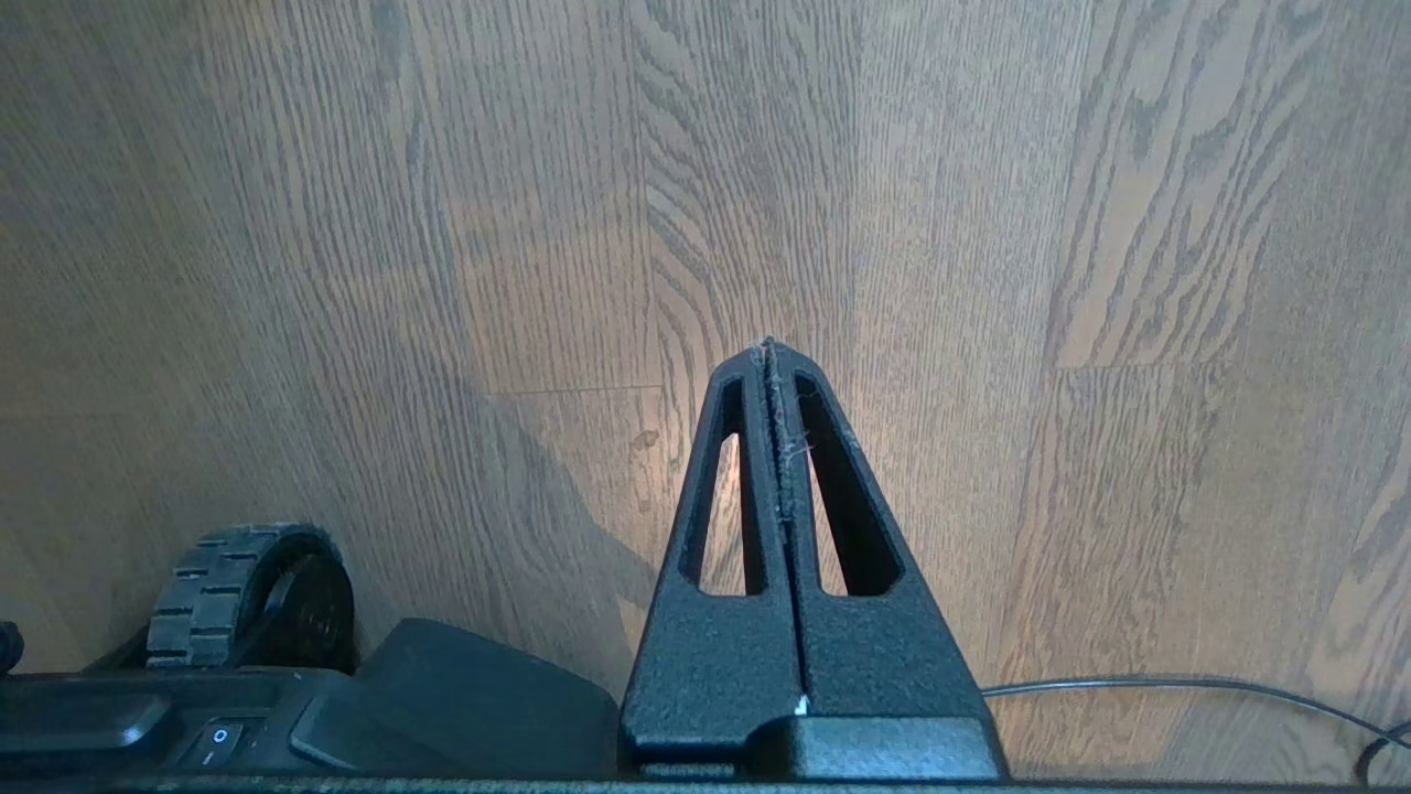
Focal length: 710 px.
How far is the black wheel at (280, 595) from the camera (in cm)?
45.1
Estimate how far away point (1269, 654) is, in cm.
55.8
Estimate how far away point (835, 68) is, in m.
0.394
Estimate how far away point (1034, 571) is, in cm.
52.3
